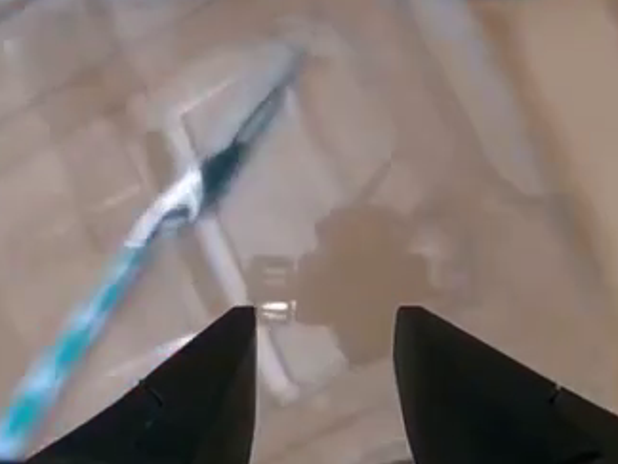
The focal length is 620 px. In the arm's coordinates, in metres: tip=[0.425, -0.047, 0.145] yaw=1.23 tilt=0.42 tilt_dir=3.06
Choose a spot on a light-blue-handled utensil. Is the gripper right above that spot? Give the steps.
Light-blue-handled utensil: at (166, 222)
Going straight down, the gripper lands at: (340, 305)
Gap right in the picture ≈ -0.071 m
Gap up in the picture ≈ 0.034 m
Picture right, in the arm's axes = (cos(yaw), sin(yaw)) = (cos(1.23), sin(1.23)) = (0.334, 0.942)
Picture up, in the arm's axes = (-sin(yaw), cos(yaw)) = (-0.942, 0.334)
Move = gap right × picture right + gap up × picture up = -0.071 × (0.334, 0.942) + 0.034 × (-0.942, 0.334) = (-0.056, -0.056) m
Goal = tip + move = (0.425, -0.047) + (-0.056, -0.056) = (0.369, -0.103) m
Length of the move = √((-0.056)² + (-0.056)²) = 0.079 m
Lined up (within 0.02 m)? 0.079 ≥ 0.02, so no
